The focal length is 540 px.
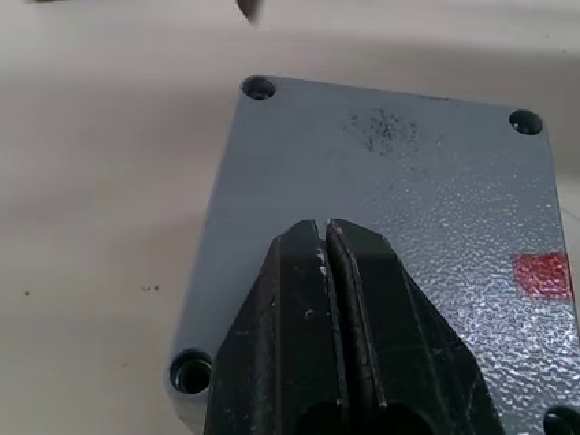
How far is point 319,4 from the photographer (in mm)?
221

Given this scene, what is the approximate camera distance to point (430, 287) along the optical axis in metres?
0.098

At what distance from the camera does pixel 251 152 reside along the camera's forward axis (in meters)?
0.118

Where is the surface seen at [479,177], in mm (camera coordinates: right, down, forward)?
(40, -9, 115)

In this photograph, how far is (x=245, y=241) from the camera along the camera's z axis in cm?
10.4

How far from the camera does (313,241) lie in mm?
94

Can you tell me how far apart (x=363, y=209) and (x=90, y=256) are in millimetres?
86

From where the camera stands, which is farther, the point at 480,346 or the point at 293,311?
the point at 480,346

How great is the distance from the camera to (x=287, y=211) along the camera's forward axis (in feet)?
0.361

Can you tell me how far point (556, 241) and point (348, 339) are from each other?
6.2 centimetres

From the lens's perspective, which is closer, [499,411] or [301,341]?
[301,341]

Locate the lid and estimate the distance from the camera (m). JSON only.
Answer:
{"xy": [401, 230], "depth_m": 0.105}

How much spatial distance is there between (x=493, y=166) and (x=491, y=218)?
0.014 m

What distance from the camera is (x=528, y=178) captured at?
0.380ft

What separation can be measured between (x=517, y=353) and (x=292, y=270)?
4.6 cm

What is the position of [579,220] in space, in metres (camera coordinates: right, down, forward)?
(0.092, 0.001, 0.172)

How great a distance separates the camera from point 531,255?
10.9cm

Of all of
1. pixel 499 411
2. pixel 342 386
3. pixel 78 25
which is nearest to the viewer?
pixel 342 386
